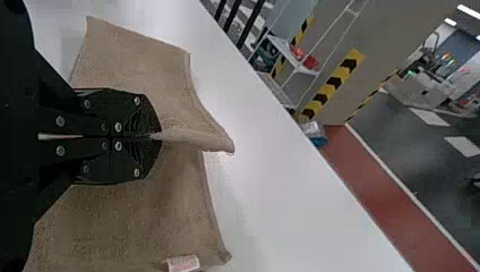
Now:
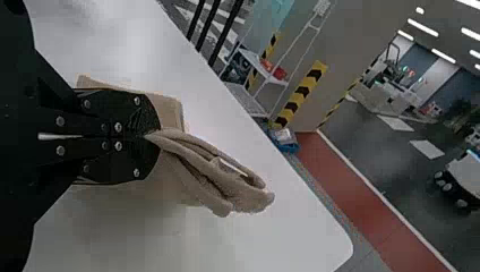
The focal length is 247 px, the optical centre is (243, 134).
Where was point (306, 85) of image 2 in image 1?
[338, 76]
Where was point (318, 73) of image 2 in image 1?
[353, 62]
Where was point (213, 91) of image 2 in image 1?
[251, 88]
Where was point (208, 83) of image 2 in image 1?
[246, 78]
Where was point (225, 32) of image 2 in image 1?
[253, 17]
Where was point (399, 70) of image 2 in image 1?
[436, 59]
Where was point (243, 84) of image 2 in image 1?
[270, 73]
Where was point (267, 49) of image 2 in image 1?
[298, 35]
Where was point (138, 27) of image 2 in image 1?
[169, 13]
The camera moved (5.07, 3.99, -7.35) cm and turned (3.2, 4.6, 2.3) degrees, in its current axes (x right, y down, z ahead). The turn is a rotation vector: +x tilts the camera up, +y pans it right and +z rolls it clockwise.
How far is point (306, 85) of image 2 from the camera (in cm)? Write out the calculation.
Match in image 1: (338, 76)
Lens distortion: small
Corrected for the turn = (338, 76) rotated by (-3.2, -4.6, -2.3) degrees = (313, 88)
Parallax in x = 313 − 306 = 7 px, too small to triangulate
Depth by eye ≈ 230.9 cm
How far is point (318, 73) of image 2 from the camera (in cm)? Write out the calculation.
Match in image 1: (353, 62)
Lens distortion: small
Corrected for the turn = (353, 62) rotated by (-3.2, -4.6, -2.3) degrees = (326, 75)
Parallax in x = 326 − 318 = 8 px, too small to triangulate
Depth by eye ≈ 222.6 cm
